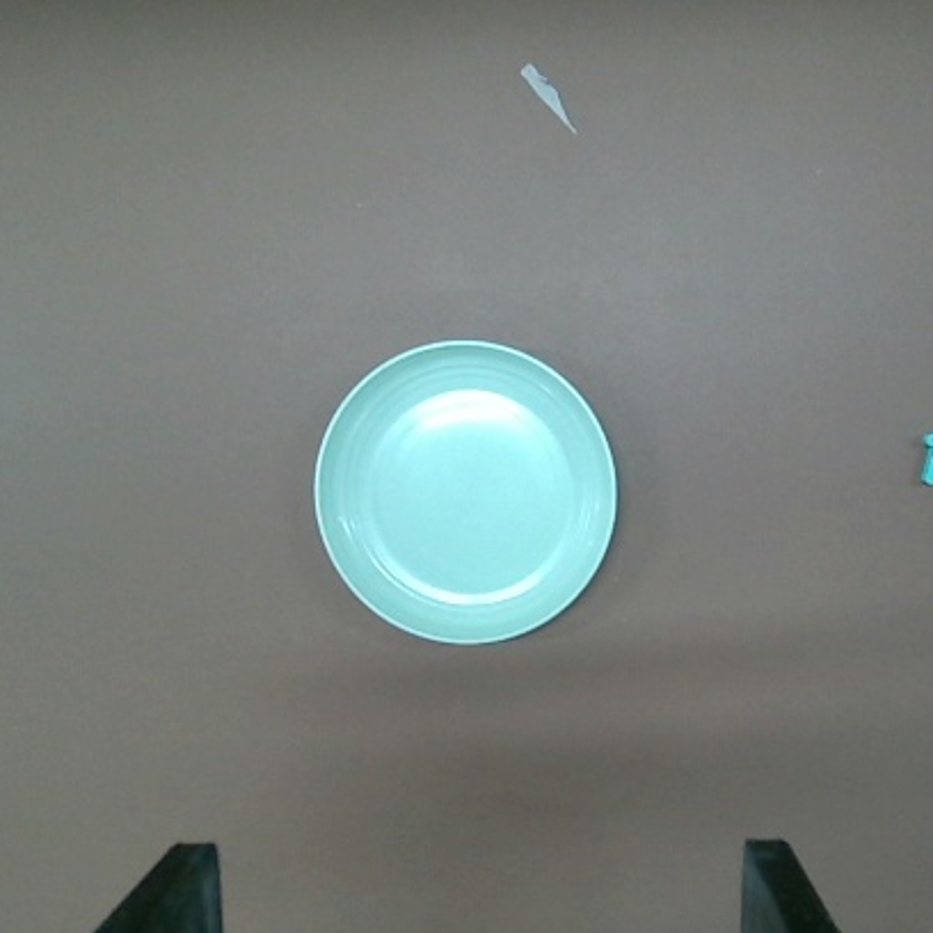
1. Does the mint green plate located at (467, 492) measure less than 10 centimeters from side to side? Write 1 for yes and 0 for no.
0
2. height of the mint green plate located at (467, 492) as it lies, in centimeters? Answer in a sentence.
The mint green plate located at (467, 492) rises 1.9 centimeters from the table.
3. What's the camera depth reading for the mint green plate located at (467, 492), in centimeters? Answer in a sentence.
Measured from the camera, the mint green plate located at (467, 492) is 59.6 centimeters away.
